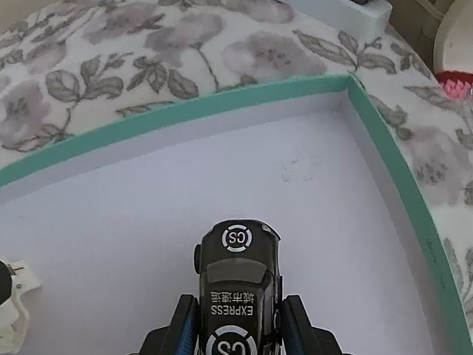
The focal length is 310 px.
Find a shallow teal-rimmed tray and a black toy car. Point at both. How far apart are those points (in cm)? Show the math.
Shallow teal-rimmed tray: at (391, 149), depth ≈ 14.7 cm
Black toy car: at (239, 310), depth ≈ 10.3 cm
Difference across the image ≈ 10.6 cm
Depth difference = 14.7 - 10.3 = 4.4 cm
Straight-line distance = √(difference across the image² + depth difference²) = √(10.6² + 4.4²) = 11.5 cm
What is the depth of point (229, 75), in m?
0.204
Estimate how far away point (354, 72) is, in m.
0.203
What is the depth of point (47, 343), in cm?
14.3
